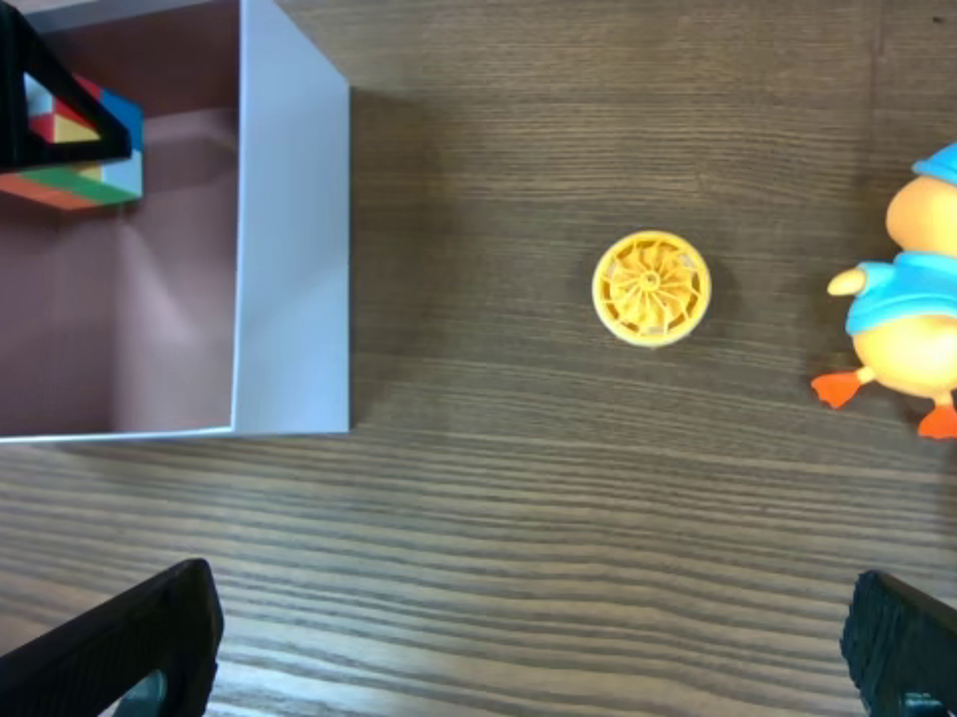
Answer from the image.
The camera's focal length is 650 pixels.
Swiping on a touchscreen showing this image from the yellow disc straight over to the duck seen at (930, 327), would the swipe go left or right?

Right.

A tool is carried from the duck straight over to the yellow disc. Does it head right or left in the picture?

Left.

